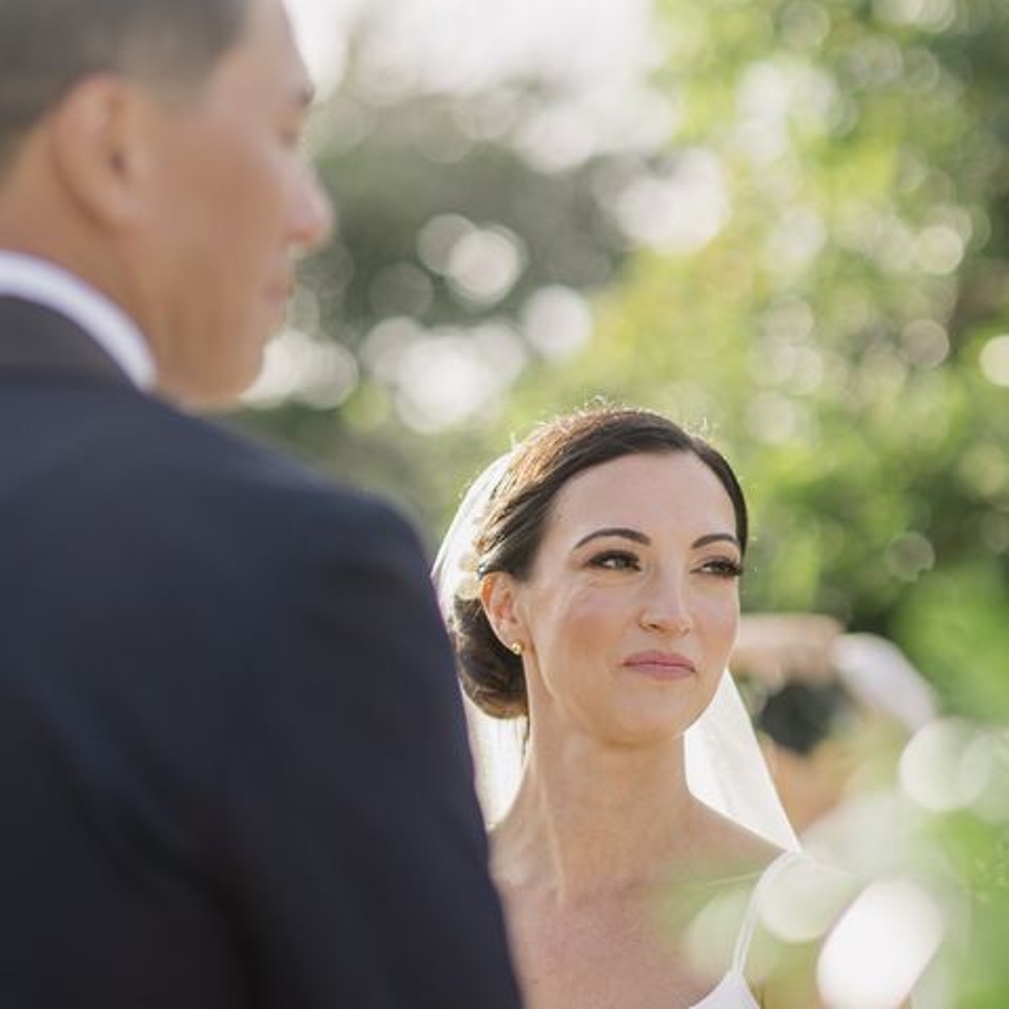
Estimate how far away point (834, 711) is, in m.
3.276
